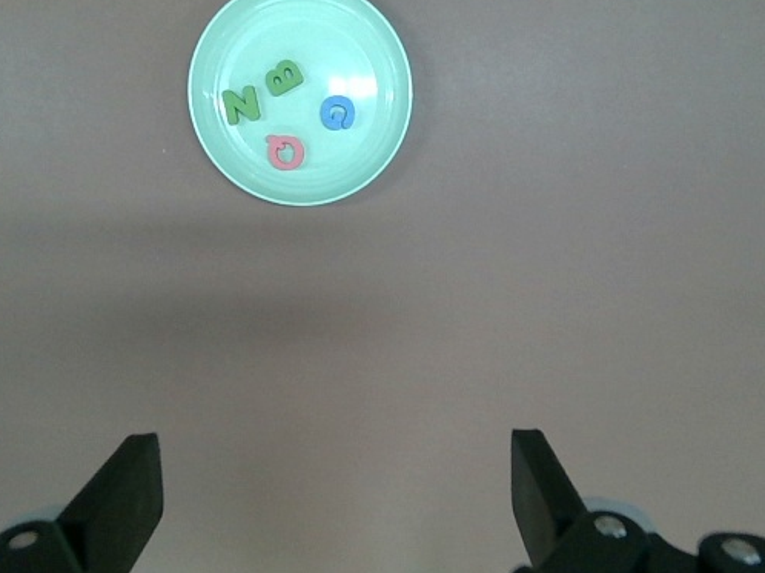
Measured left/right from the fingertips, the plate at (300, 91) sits 54 millimetres left.
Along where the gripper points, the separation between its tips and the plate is 399 millimetres.
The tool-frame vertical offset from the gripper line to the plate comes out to 137 millimetres up.
